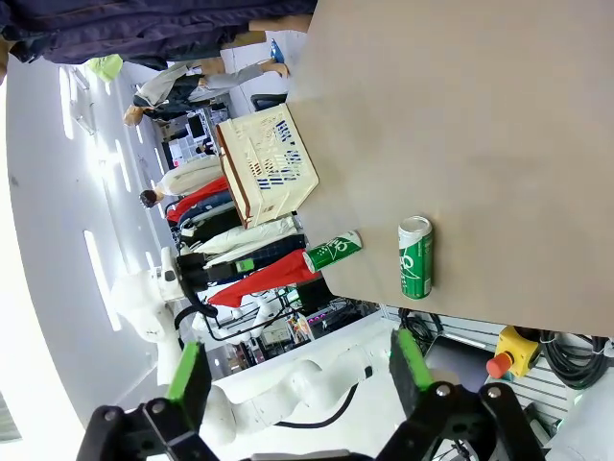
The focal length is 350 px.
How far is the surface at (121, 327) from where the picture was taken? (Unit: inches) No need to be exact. 132 in.
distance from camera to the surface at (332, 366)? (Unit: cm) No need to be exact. 106 cm.
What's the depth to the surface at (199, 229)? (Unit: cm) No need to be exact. 217 cm.
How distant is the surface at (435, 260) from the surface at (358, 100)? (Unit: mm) 297 mm.
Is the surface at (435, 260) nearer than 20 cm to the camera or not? No.
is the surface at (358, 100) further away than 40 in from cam No.
